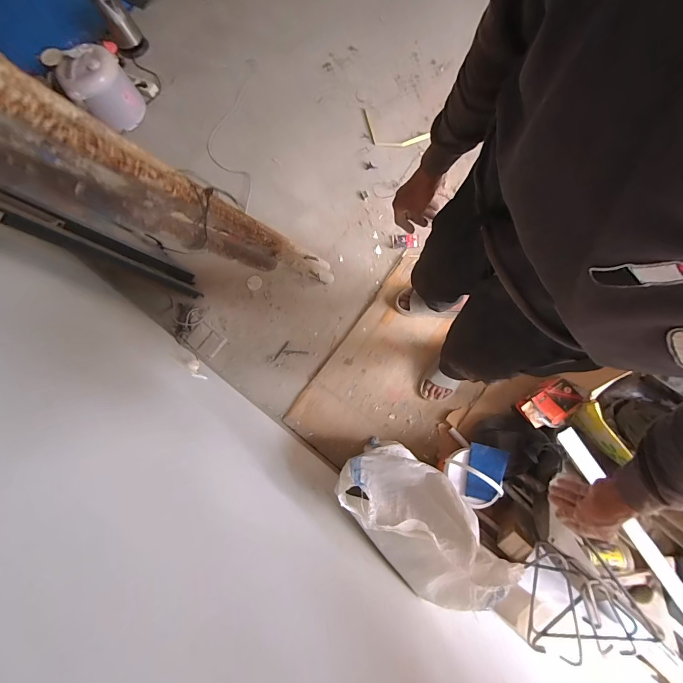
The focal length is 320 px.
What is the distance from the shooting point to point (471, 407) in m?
1.111

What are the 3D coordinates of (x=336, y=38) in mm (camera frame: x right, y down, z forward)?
(-25, -1518, 1621)

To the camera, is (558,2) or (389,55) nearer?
(558,2)

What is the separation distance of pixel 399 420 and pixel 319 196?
3.164 feet

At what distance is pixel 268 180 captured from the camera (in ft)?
4.514

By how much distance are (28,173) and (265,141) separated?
56.71 inches

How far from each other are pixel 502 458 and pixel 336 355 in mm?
631

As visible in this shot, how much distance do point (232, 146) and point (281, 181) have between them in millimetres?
291

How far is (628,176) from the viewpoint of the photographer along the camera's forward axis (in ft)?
0.579

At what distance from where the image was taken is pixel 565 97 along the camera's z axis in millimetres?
194

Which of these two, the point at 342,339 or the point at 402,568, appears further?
the point at 342,339

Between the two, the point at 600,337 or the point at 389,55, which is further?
the point at 389,55

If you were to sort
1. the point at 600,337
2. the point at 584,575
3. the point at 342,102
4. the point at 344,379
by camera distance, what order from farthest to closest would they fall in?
the point at 342,102 → the point at 344,379 → the point at 584,575 → the point at 600,337

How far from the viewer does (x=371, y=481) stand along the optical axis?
657 millimetres

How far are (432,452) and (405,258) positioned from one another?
723 mm

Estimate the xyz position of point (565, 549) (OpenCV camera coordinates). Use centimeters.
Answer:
(51.5, 47.7, 74.5)

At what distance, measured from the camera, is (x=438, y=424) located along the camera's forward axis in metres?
1.101

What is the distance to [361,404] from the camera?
115.0 cm

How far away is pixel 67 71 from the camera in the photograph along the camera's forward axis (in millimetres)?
1280

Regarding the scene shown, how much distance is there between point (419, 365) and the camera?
3.828 ft

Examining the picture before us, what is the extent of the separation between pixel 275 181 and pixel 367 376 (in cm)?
91.5

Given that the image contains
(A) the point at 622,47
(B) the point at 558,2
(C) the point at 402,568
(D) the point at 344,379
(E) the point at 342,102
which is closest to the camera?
(A) the point at 622,47

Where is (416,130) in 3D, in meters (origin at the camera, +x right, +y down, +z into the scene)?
(0.323, -0.908, 1.394)
